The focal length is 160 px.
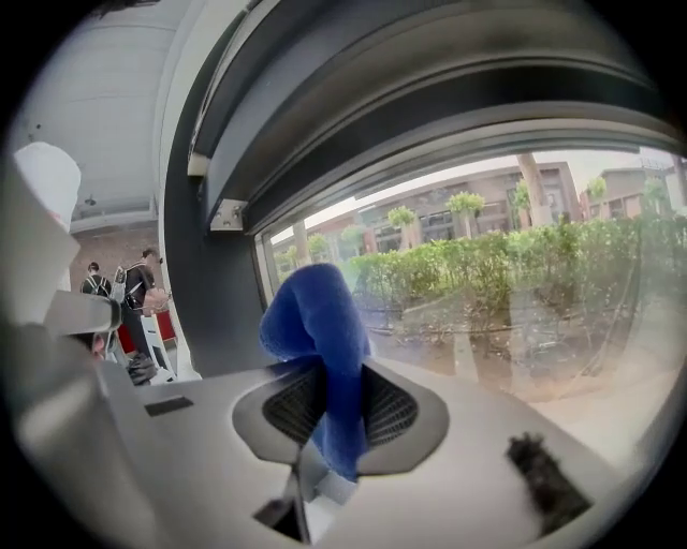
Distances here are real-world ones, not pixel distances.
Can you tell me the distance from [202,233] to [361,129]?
206 mm

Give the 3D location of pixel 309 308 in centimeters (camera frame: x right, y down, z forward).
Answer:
(-2.2, 2.0, 9.6)

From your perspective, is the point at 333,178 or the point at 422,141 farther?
the point at 333,178

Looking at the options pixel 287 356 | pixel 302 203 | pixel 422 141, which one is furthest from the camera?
pixel 302 203

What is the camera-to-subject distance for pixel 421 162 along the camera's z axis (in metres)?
0.096

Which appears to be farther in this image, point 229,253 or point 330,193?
point 229,253

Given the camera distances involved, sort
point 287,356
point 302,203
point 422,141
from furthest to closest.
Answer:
point 302,203 > point 287,356 > point 422,141

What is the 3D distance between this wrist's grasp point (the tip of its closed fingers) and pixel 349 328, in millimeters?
28

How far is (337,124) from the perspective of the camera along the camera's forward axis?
0.088 m

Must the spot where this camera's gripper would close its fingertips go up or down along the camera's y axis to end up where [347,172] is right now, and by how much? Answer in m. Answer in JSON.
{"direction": "up", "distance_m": 0.129}

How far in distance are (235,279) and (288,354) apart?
0.485 ft

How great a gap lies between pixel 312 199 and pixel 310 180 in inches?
1.08

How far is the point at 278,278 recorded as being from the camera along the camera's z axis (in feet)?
0.757

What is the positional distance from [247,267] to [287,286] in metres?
0.142

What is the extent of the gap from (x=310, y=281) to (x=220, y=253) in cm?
16.3

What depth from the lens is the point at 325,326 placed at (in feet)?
0.301

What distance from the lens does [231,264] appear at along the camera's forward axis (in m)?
0.189

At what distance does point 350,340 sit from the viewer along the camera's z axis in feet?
0.289

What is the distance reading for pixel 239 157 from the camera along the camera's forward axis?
6.6 cm

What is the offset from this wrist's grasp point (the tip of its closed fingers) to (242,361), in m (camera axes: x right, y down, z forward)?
(-0.137, 0.067, 0.081)

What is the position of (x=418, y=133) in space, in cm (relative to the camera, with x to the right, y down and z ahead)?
(4.0, -7.9, 6.8)

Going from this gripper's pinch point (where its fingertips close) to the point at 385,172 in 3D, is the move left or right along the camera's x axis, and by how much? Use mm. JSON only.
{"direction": "right", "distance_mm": 37}

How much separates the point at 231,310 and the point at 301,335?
0.149 meters

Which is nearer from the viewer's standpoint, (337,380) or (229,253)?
(337,380)

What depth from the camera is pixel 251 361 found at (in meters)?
0.197

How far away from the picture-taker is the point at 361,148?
86 millimetres

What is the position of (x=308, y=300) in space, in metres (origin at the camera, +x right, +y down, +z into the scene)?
(-0.023, 0.016, 0.098)
